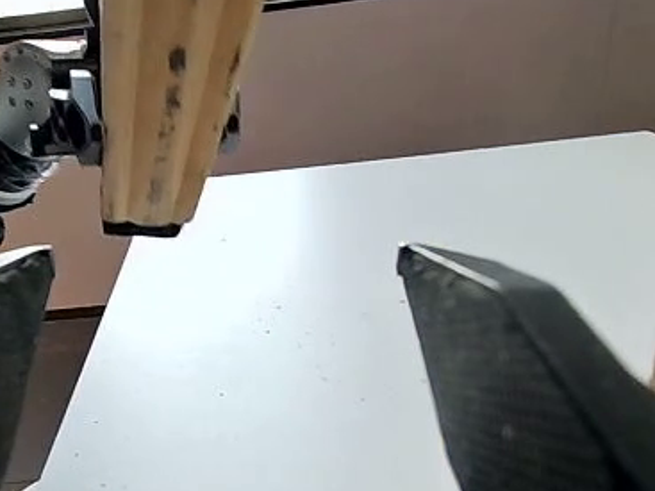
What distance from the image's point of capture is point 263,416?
15.34 inches

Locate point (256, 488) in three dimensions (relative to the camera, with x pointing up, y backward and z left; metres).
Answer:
(-0.150, -0.338, 0.045)

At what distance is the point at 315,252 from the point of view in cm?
59.9

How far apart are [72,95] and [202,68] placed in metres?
0.176

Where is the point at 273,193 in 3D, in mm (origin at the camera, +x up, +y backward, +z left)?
(73, -752, 76)

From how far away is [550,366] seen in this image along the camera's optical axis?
66mm

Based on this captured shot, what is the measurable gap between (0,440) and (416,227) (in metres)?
0.581

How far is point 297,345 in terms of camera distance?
45.9cm

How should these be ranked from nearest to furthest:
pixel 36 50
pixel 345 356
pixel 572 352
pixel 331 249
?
pixel 572 352 → pixel 36 50 → pixel 345 356 → pixel 331 249

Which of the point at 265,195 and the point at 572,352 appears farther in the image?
the point at 265,195

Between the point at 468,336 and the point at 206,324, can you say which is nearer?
the point at 468,336

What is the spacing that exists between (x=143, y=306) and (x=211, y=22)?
44.0 centimetres

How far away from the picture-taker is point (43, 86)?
293 mm

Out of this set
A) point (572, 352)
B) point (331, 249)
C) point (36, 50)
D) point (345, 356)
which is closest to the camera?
point (572, 352)

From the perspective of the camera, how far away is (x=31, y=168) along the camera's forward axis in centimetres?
36.0

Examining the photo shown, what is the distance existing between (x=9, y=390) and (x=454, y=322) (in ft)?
0.231

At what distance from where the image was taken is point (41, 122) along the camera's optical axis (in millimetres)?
306

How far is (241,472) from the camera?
0.348 meters

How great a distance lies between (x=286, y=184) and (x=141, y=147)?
24.70 inches

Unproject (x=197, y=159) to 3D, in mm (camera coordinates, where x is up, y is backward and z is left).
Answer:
(27, -169, 42)

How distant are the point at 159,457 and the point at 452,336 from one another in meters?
0.327

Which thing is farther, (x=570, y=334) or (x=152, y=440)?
(x=152, y=440)

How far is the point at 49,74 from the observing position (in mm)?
287
